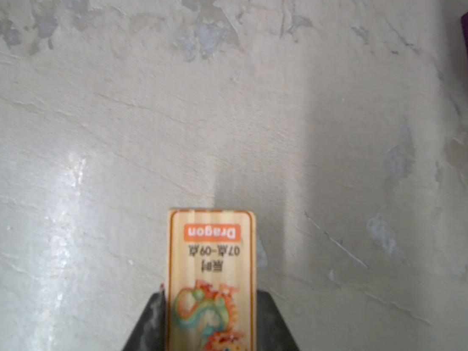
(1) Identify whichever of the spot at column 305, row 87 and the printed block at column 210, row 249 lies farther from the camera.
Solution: The spot at column 305, row 87.
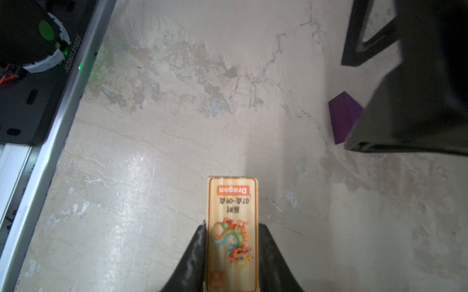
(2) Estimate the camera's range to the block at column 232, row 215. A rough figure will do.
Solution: 87mm.
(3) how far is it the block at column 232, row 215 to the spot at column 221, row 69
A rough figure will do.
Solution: 179mm.
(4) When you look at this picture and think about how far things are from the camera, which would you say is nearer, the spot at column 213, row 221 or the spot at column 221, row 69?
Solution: The spot at column 213, row 221.
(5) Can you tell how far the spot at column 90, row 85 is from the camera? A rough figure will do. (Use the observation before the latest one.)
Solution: 141mm.
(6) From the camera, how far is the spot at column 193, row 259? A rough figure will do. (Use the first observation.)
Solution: 89mm.
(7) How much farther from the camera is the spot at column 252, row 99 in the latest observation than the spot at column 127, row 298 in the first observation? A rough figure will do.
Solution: 77mm.
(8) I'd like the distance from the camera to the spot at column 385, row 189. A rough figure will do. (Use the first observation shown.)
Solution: 161mm.
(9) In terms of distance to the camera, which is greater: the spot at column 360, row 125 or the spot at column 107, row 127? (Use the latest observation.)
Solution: The spot at column 107, row 127.
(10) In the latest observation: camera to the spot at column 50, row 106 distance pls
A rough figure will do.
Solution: 168mm.
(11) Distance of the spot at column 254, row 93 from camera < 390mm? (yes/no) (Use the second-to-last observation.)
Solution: Yes.
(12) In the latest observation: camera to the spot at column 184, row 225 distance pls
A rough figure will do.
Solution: 166mm.
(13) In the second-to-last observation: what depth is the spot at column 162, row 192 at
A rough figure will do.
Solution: 142mm.
